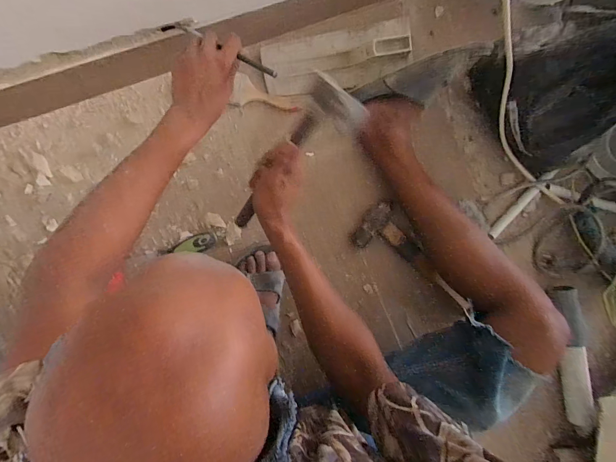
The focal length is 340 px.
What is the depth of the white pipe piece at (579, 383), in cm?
68.2
